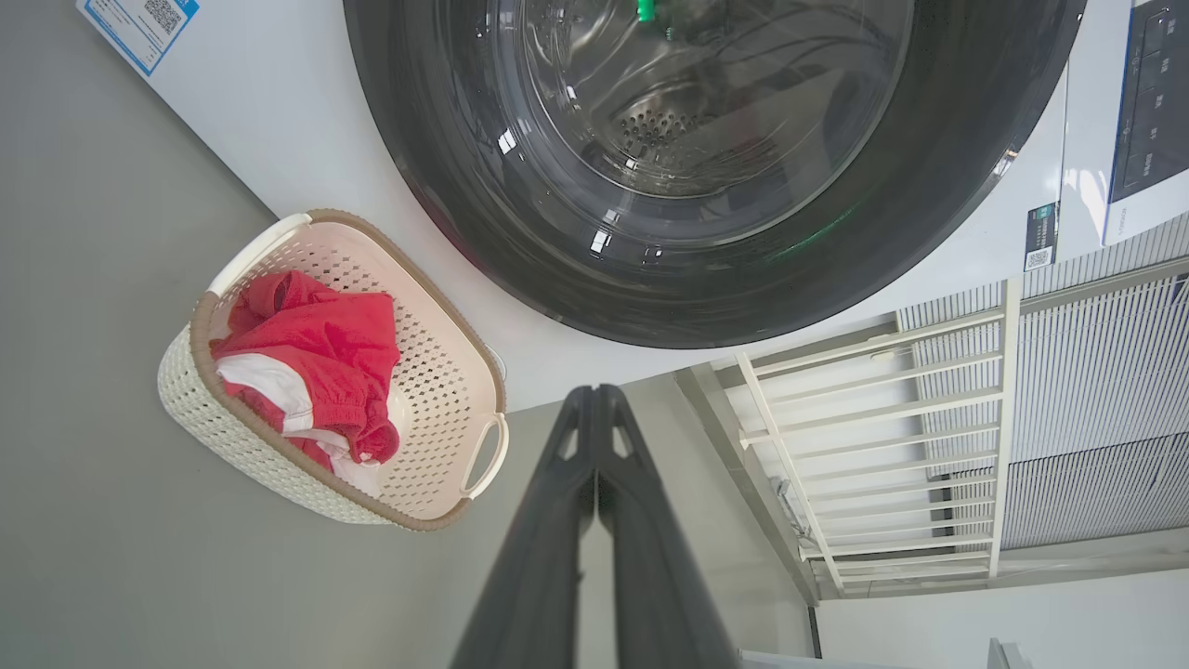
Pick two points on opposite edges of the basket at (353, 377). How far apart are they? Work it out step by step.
Physical span: about 23.7 cm
Endpoints: (269, 487), (429, 281)
Span in the image = sqrt((429 - 269)^2 + (487 - 281)^2) = 261 px
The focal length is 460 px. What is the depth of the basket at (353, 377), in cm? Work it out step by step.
Depth = focal length * physical span / span in the image = 460 * 23.7 / 261 = 41.8 cm
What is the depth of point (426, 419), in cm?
55.2
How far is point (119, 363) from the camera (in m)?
0.346
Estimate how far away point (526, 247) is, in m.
0.415
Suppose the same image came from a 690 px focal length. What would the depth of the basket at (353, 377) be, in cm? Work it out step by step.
Depth = focal length * physical span / span in the image = 690 * 23.7 / 261 = 62.7 cm
